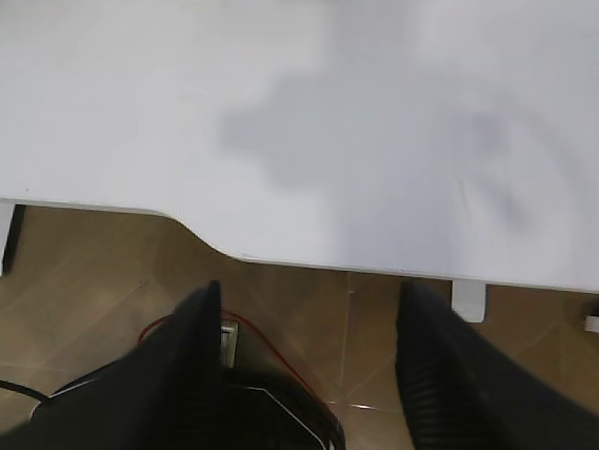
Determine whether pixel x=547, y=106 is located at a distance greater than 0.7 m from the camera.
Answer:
No
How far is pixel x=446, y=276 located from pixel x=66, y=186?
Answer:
0.239 m
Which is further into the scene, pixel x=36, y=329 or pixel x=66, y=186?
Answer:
Pixel x=36, y=329
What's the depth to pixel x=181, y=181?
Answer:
0.322 m
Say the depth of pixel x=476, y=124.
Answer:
0.310 m
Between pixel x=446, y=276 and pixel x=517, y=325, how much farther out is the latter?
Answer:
0.806 m
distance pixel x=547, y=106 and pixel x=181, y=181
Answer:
0.227 m
